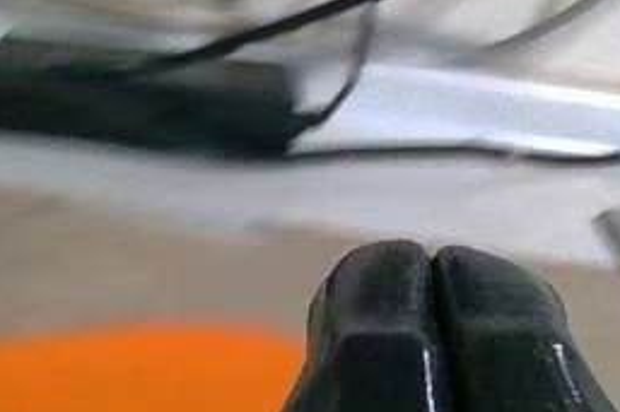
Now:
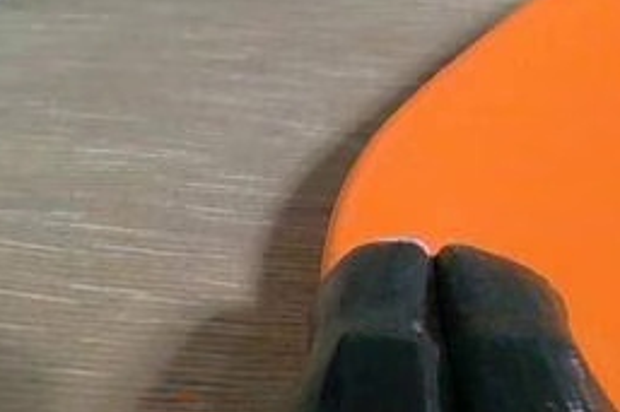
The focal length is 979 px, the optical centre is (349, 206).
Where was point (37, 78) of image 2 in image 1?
out of view
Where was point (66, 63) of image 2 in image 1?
out of view
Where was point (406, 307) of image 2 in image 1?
on the gripper
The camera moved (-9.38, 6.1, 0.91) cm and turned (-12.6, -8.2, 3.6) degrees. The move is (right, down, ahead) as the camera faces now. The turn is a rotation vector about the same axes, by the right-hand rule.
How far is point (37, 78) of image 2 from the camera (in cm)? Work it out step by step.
Match in image 1: out of view, so can't triangulate
Depth ≈ 19.7 cm
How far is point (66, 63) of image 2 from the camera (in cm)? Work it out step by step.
Match in image 1: out of view, so can't triangulate
Depth ≈ 20.2 cm
